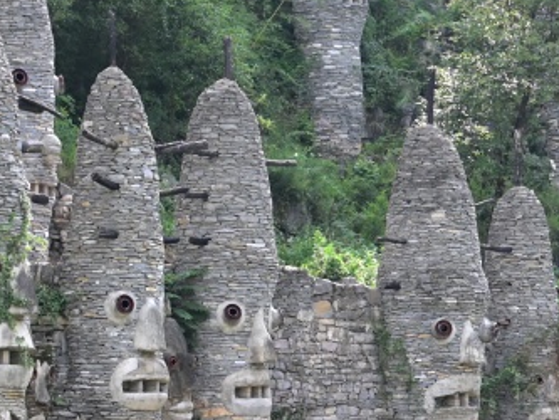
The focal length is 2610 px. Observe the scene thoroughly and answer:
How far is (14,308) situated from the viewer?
114ft

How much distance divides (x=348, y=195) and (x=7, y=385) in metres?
15.5

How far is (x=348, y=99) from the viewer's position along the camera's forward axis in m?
52.8

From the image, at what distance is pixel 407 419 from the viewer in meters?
40.4

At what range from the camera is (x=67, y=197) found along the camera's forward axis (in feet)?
129

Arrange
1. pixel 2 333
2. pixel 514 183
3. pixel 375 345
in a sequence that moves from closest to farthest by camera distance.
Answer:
1. pixel 2 333
2. pixel 375 345
3. pixel 514 183

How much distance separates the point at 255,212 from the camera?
127ft

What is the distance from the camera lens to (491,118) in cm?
4964

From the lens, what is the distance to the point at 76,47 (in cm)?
4533

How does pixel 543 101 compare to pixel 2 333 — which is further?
pixel 543 101

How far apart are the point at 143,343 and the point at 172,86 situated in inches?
424

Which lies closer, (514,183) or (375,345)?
(375,345)

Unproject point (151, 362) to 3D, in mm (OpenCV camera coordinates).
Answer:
(-1782, 2123, 36526)

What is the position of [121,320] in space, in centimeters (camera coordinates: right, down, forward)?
(-220, 154, 3653)

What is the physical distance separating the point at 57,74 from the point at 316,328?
8346 mm

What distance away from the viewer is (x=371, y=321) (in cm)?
4086

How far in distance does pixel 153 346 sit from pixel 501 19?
1594 cm

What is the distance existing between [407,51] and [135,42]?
10608 millimetres

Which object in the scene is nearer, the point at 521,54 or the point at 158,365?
the point at 158,365

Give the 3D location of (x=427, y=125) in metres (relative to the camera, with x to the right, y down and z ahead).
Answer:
(2.40, -1.38, 42.38)

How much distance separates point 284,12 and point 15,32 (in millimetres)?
15809

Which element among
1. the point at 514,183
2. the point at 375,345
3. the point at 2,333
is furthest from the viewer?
the point at 514,183

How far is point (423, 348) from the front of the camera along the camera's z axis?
40536mm
